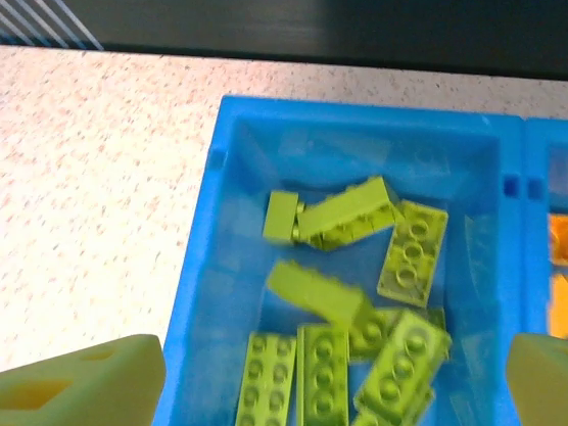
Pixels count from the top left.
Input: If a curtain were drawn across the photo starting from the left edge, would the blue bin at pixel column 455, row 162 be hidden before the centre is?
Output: no
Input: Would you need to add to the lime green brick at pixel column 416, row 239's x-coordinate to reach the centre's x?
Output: no
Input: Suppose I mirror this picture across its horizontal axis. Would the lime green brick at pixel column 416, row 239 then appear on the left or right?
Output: right
